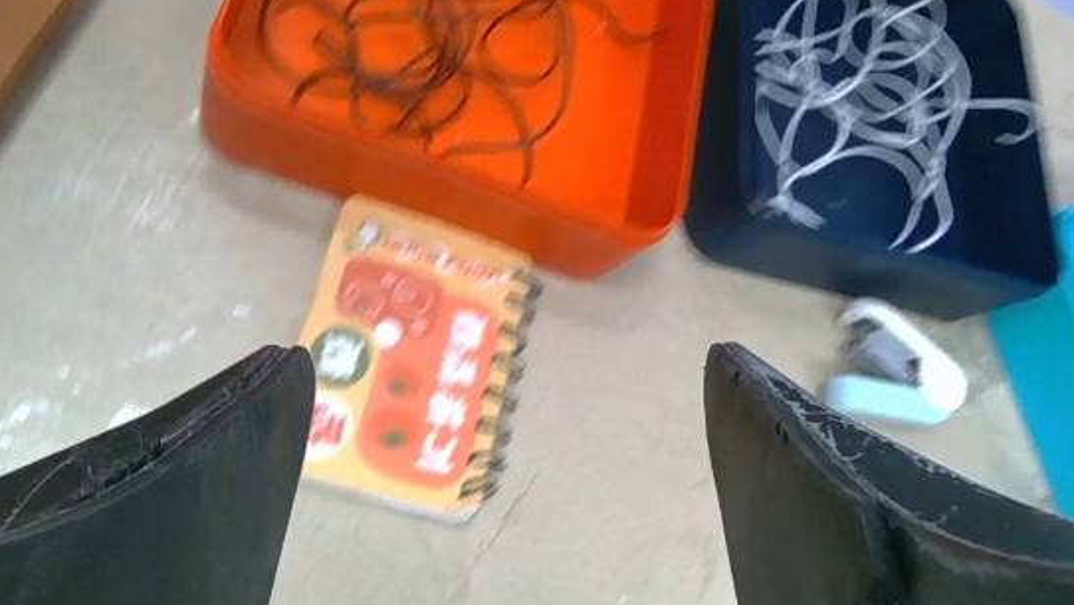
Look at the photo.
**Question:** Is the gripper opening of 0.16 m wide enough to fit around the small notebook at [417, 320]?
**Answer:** yes

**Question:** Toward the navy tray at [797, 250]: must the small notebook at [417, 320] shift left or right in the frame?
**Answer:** right

